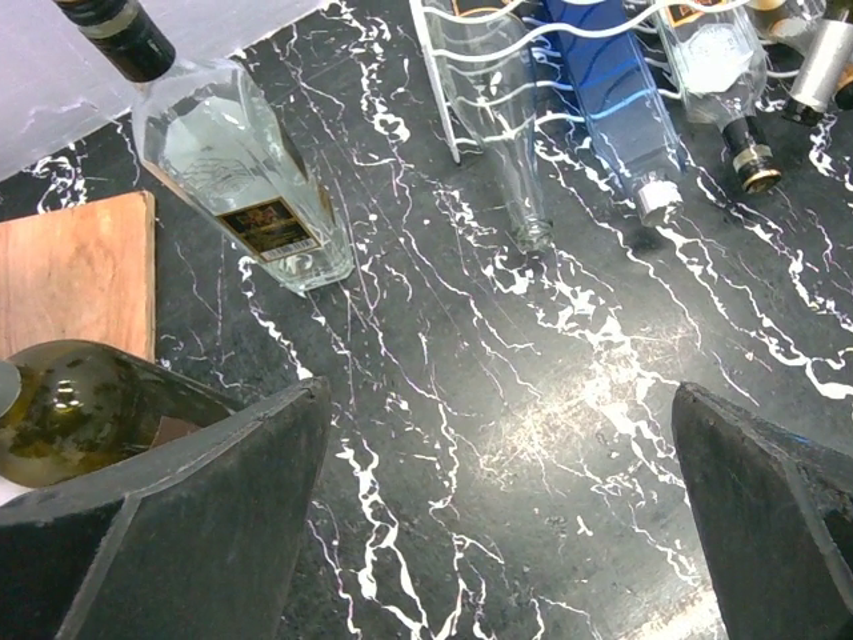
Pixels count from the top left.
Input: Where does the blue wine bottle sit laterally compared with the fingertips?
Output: 0.081m right
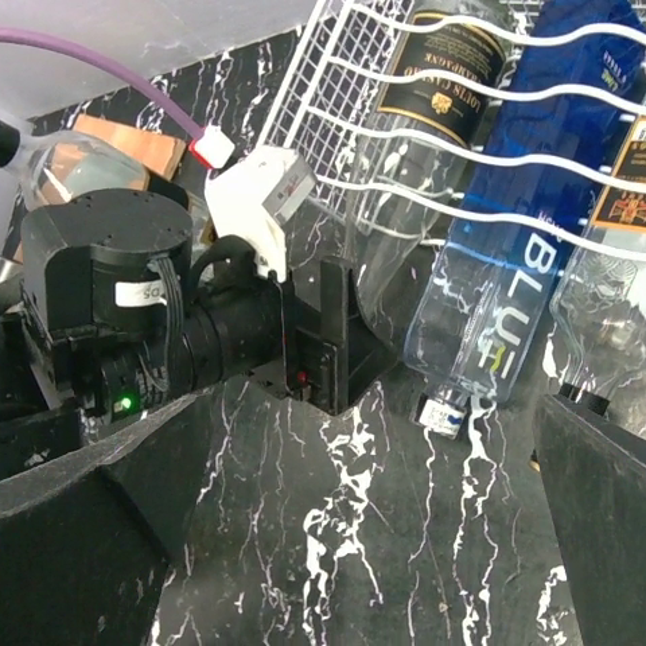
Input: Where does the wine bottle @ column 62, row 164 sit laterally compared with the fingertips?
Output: 0.213m left
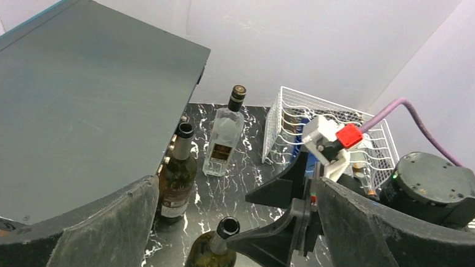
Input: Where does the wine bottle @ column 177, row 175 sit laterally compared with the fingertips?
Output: 0.112m left
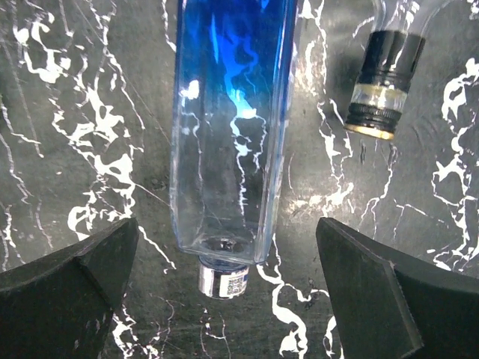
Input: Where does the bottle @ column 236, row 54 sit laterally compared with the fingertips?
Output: 0.007m right
